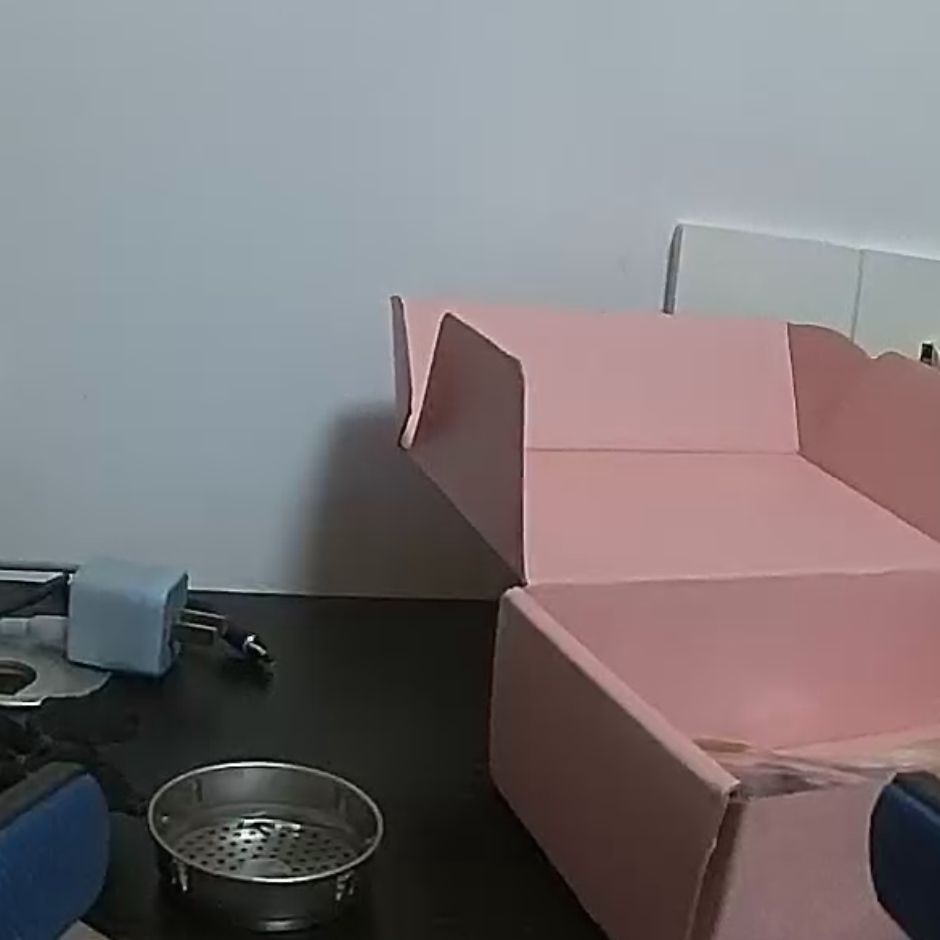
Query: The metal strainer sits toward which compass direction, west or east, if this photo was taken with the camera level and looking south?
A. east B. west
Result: A
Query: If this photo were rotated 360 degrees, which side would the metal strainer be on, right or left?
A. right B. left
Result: B
